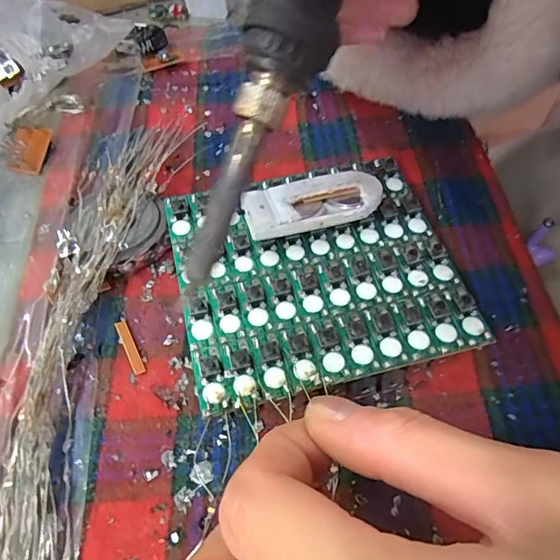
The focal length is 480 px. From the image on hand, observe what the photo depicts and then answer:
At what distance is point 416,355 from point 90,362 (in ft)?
0.36

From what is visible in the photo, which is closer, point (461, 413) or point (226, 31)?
point (461, 413)

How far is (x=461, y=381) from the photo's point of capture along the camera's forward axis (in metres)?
0.16

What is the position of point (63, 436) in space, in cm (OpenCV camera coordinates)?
(-6.9, 5.0, 15.3)

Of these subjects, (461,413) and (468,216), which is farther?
(468,216)

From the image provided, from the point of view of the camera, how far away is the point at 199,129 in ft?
0.76

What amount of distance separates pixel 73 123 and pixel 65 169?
1.18 inches

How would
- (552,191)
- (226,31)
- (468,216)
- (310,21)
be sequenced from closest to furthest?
(310,21), (468,216), (226,31), (552,191)

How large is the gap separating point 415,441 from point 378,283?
7.2cm

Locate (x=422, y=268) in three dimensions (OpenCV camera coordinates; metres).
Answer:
(0.050, -0.004, 0.169)

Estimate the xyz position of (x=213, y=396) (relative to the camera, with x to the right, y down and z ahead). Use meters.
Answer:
(-0.020, 0.035, 0.145)

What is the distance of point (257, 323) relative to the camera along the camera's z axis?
0.16 m

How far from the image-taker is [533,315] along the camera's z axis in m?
0.17

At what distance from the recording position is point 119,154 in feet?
0.71

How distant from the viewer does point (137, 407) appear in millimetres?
159

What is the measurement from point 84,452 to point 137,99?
17.3cm

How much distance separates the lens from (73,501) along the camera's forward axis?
144 mm

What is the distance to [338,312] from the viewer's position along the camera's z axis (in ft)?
0.53

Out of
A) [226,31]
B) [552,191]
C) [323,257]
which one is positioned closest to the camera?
[323,257]

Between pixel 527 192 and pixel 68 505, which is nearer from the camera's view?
pixel 68 505

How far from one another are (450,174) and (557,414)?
10.7 cm

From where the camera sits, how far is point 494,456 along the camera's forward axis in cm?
9.5
